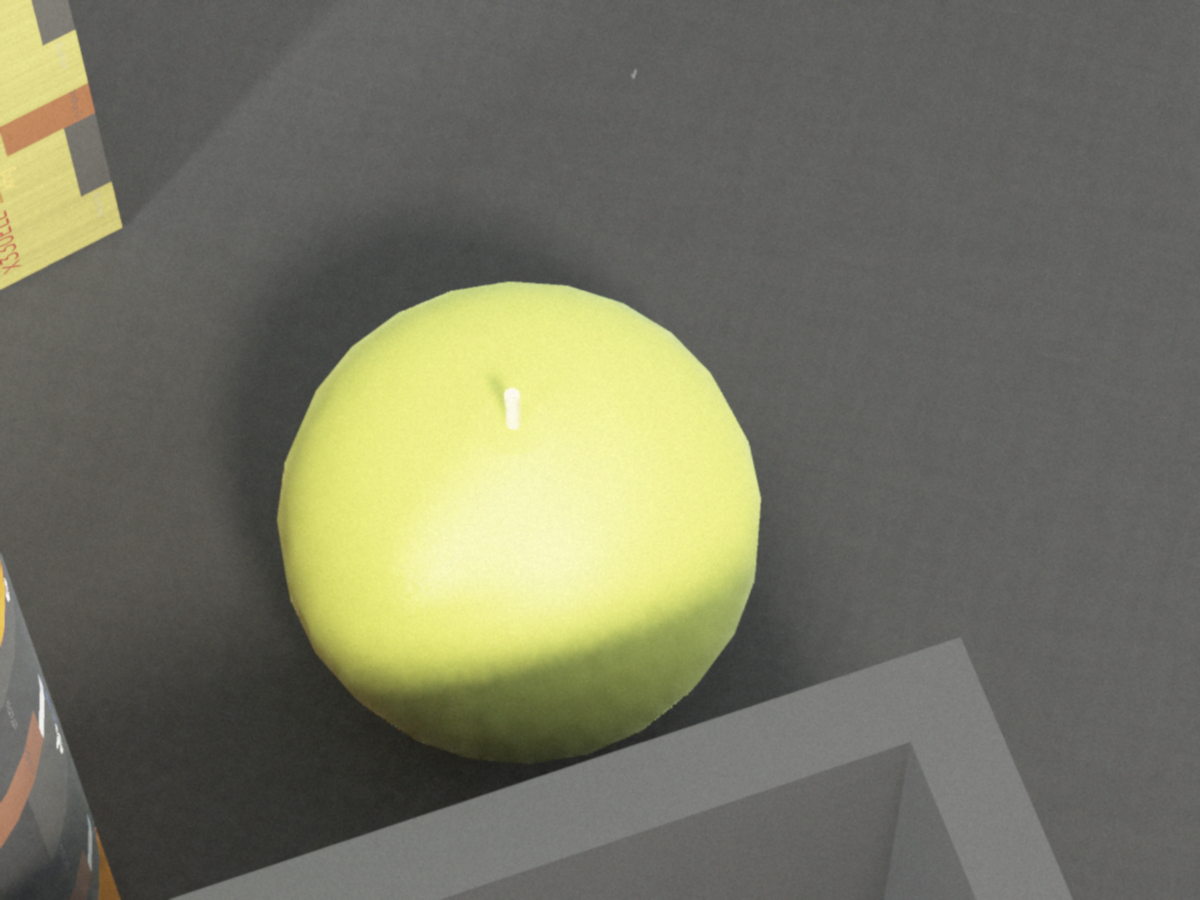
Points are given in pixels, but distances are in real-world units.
the spot at pixel <53, 831> to the spot at pixel <666, 570> straight line - 11 cm.
the spot at pixel <615, 735> to the spot at pixel <471, 459> straight line - 6 cm.
the spot at pixel <945, 734> to the spot at pixel <98, 264> straight line - 24 cm.
